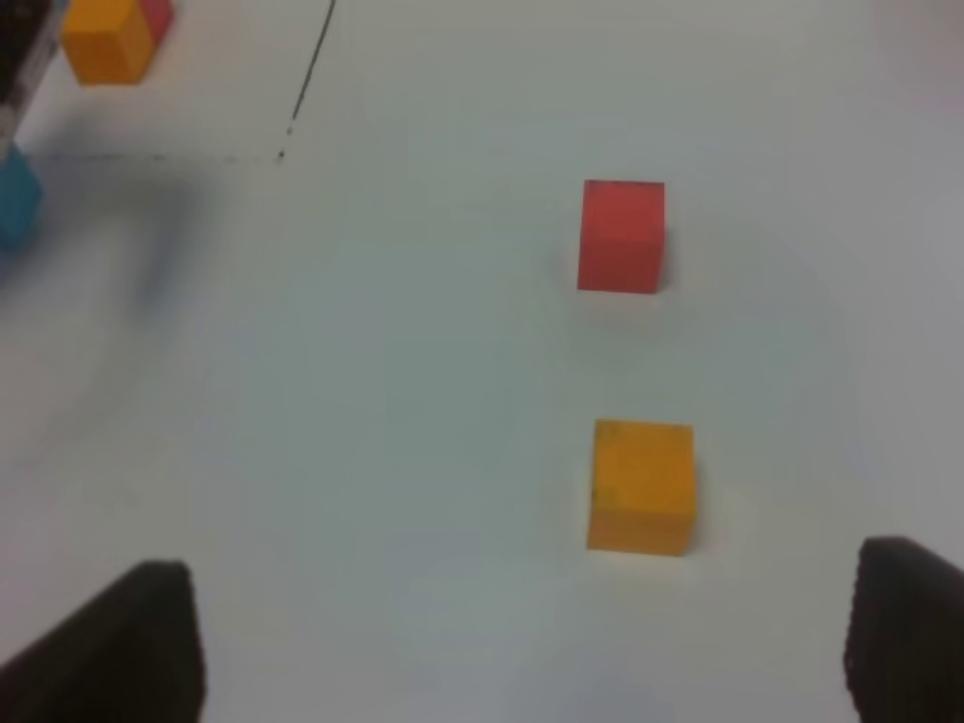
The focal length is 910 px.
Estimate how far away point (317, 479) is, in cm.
39.7
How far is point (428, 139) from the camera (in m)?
0.542
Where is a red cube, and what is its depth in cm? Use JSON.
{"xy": [619, 234], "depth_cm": 43.8}
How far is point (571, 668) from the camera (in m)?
0.347
